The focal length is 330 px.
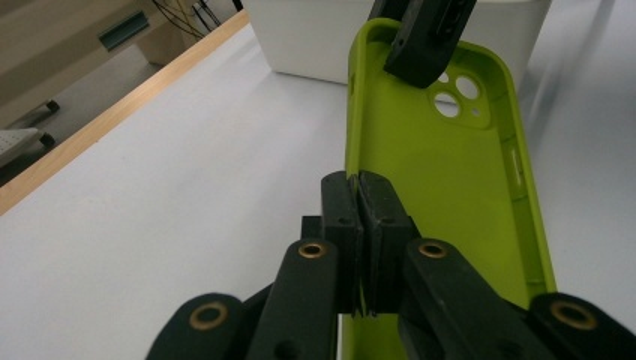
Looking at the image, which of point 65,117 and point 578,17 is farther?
point 65,117

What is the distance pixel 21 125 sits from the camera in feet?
5.529

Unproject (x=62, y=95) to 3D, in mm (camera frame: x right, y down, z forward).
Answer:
(-1494, -493, 1881)

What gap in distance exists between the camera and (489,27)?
0.722ft

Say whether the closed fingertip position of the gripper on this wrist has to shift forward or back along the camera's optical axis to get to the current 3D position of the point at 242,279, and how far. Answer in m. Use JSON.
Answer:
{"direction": "forward", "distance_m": 0.112}

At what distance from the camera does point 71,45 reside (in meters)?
1.185

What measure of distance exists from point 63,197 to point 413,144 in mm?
357

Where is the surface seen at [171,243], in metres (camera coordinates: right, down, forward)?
(-0.117, 0.051, 0.259)

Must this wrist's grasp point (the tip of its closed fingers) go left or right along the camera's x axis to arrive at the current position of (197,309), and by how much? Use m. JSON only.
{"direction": "left", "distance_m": 0.030}

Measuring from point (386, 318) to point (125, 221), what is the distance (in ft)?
0.898

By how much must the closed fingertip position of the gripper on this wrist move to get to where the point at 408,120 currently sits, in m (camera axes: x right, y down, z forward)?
(0.025, -0.030, 0.012)

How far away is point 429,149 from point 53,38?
1.490m

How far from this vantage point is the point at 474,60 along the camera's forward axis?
0.146m

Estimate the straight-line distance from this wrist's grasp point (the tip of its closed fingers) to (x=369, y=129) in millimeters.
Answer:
27

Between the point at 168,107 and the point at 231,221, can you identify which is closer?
the point at 231,221

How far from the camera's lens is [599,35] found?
30.8cm

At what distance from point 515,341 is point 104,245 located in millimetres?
310

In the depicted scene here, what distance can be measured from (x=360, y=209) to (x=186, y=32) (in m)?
1.667

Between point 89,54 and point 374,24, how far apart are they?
4.880ft

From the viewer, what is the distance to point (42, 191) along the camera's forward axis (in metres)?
0.338

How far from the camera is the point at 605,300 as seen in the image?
172mm

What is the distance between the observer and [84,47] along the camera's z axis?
1219 millimetres

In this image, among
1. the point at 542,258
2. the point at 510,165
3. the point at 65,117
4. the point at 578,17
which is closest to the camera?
the point at 542,258

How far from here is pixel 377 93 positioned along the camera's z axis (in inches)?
5.10

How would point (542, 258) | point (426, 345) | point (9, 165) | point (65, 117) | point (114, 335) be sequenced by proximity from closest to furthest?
point (426, 345) < point (542, 258) < point (114, 335) < point (9, 165) < point (65, 117)

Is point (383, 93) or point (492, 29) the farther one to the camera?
point (492, 29)

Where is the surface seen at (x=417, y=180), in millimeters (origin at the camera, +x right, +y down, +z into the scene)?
(34, 0, 112)
